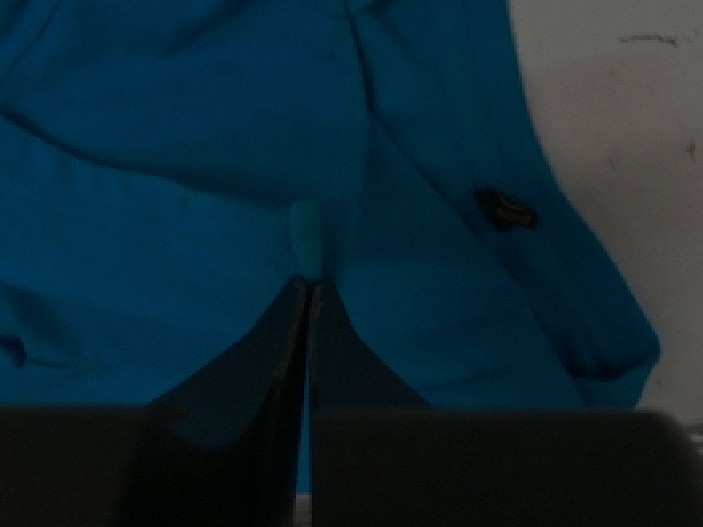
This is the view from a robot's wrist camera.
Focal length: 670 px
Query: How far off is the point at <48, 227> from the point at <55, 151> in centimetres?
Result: 3.0
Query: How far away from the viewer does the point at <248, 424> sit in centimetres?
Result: 7.2
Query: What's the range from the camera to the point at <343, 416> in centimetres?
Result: 3.5
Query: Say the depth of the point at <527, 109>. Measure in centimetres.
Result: 19.5
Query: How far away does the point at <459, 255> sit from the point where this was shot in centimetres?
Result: 22.0
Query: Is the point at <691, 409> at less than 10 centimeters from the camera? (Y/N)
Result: N
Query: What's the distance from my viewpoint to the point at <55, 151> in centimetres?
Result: 22.4
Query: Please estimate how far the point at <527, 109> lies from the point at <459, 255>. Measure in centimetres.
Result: 5.2
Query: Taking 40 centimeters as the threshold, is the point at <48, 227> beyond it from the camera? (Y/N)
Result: N
